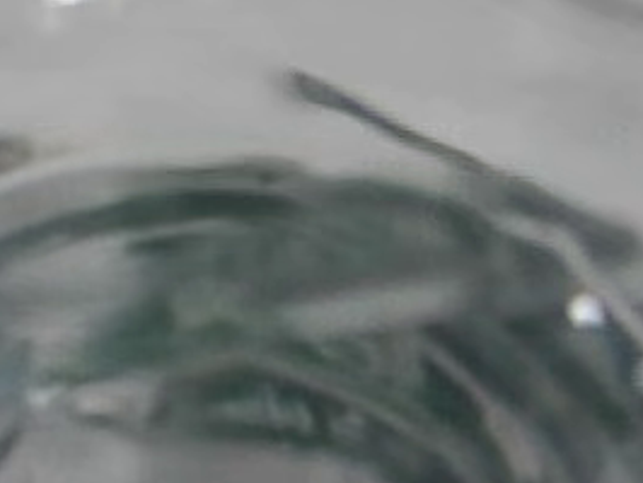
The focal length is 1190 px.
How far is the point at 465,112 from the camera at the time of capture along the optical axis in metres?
0.383

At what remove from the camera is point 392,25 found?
445 millimetres

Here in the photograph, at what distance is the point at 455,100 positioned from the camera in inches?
15.35

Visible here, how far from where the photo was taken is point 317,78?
1.291ft

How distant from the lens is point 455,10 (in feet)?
1.525

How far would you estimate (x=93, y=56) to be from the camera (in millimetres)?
391

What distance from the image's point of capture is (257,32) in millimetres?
424
